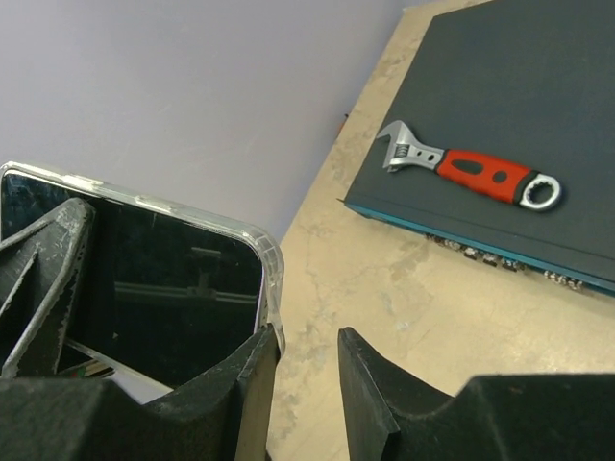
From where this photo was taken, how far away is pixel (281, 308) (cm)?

Maybe 66.4 centimetres.

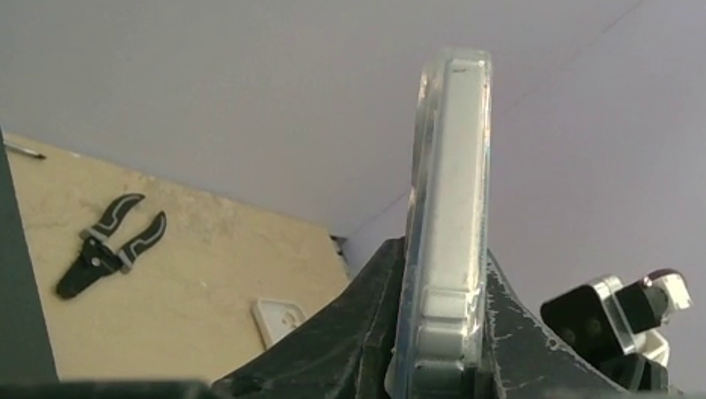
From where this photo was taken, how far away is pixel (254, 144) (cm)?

Maybe 81.9 centimetres.

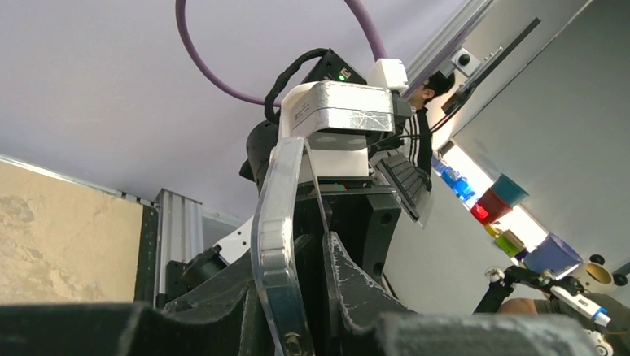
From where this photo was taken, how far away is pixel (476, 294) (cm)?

Maybe 227.4 centimetres.

